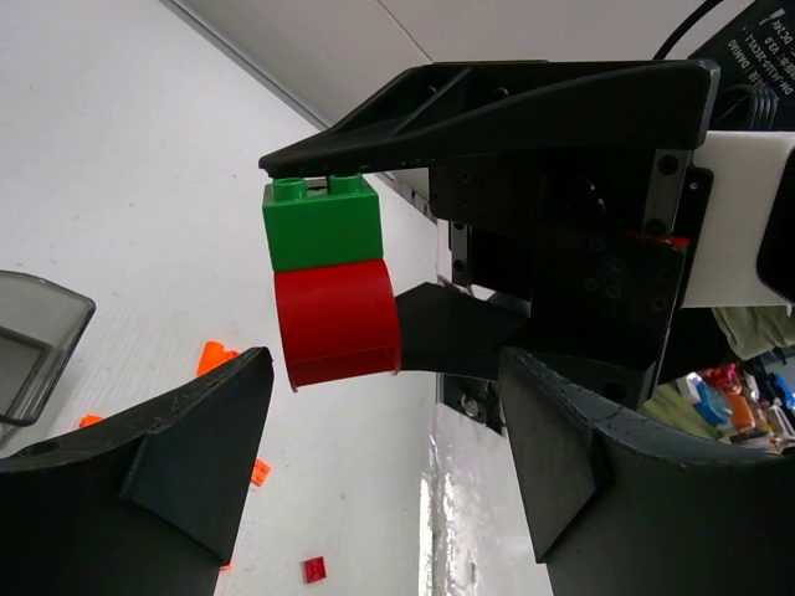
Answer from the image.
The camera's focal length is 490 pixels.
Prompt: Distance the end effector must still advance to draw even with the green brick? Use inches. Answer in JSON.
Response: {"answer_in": 0.7}

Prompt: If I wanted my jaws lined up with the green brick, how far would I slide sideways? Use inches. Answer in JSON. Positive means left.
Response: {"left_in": 0.5}

